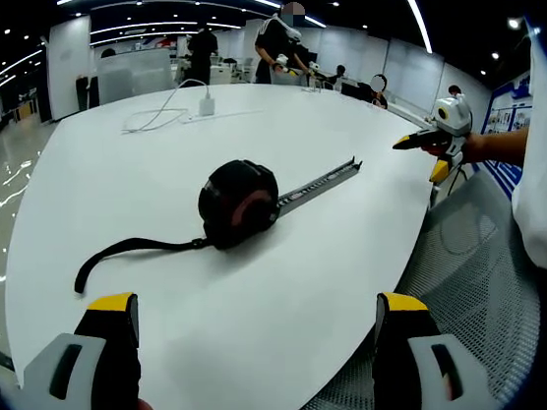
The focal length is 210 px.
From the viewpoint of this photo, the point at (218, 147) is 41.0 cm away.
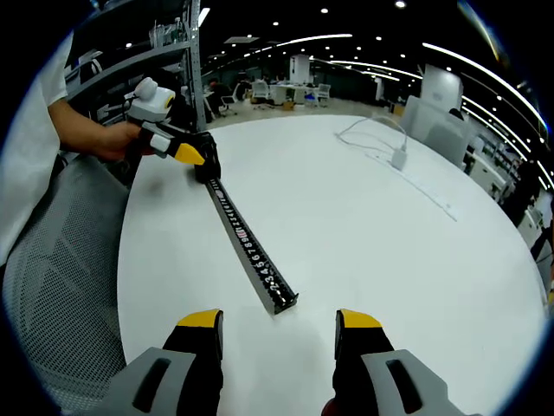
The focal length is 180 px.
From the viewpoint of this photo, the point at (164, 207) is 25.9 cm away.
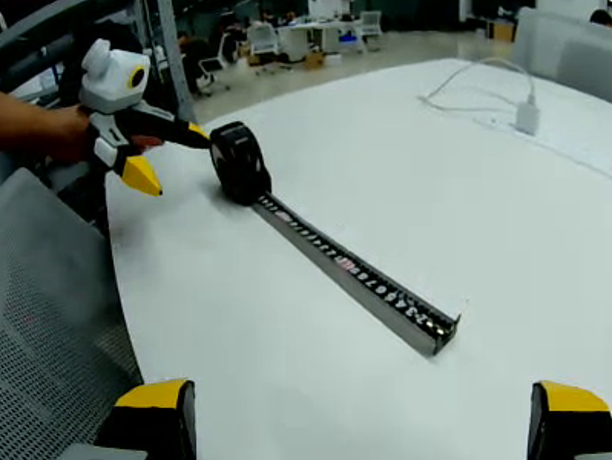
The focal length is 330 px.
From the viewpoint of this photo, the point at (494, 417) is 14.5 cm away.
